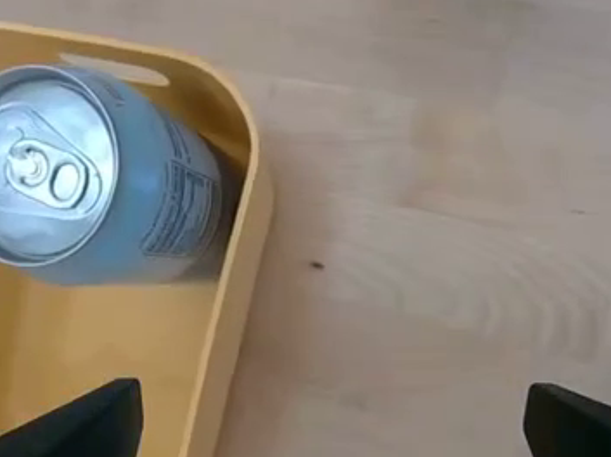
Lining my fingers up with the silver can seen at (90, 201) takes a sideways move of 6.2 centimetres to the left.
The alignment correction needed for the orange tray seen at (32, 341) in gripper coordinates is 14.1 centimetres to the left and 6.6 centimetres down.
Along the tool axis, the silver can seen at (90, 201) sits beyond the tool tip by 5.4 centimetres.
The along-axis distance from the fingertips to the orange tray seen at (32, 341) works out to 16.9 centimetres.
